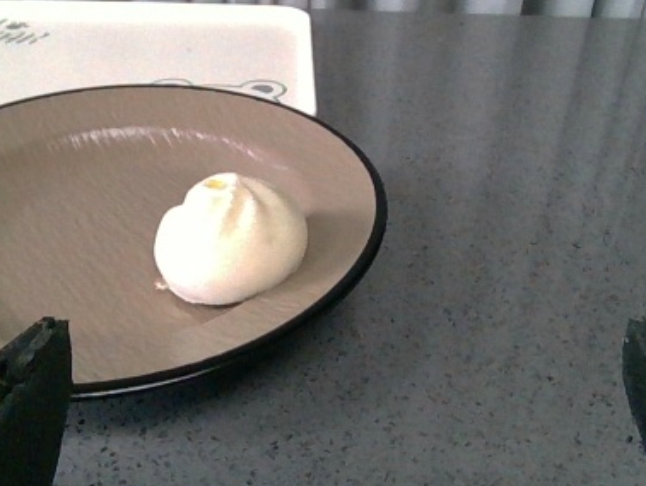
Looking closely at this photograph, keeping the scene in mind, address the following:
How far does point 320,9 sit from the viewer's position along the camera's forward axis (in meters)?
0.684

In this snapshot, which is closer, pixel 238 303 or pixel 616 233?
pixel 238 303

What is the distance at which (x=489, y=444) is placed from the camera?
245 mm

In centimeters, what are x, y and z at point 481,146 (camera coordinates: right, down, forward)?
(10.1, -6.2, 44.0)

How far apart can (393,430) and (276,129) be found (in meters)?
0.162

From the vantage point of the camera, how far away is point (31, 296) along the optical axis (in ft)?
0.869

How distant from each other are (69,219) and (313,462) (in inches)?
6.13

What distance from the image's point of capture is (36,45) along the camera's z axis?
0.553 meters

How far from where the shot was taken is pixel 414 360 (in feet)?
0.904

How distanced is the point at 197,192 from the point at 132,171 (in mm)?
101

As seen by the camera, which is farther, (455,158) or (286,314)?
(455,158)

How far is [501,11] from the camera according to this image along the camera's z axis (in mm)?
701

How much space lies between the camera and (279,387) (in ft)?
0.851

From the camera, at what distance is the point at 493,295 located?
0.313 m

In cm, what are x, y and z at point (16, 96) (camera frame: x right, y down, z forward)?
(-22.1, -10.5, 46.8)

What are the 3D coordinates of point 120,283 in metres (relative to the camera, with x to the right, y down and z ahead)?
(-0.083, 0.016, 0.274)

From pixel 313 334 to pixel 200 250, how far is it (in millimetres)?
71

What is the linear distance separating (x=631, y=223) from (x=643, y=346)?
29.8 cm

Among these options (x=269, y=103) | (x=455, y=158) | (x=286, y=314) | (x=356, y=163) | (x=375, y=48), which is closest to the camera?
(x=286, y=314)

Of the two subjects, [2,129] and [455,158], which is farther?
[455,158]

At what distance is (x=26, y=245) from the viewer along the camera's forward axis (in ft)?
0.935

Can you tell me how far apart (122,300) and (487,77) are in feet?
1.258

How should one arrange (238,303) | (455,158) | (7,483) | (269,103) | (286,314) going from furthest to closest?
1. (455,158)
2. (269,103)
3. (238,303)
4. (286,314)
5. (7,483)
